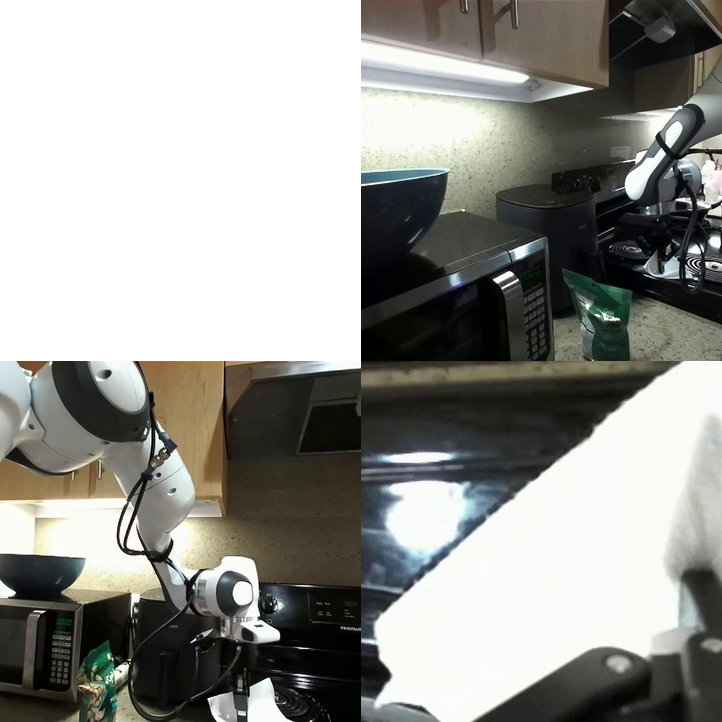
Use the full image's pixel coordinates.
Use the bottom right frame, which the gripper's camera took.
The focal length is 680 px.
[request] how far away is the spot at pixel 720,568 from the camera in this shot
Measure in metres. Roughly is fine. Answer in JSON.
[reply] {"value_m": 0.15}
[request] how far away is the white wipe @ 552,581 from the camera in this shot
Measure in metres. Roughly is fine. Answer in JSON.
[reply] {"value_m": 0.17}
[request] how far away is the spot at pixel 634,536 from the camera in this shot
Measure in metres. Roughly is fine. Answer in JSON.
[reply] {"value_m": 0.16}
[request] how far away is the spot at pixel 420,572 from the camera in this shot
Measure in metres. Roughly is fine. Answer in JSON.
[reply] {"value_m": 0.18}
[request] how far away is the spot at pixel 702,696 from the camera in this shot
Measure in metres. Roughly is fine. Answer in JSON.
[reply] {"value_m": 0.10}
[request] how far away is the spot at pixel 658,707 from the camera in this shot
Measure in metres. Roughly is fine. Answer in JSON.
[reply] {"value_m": 0.12}
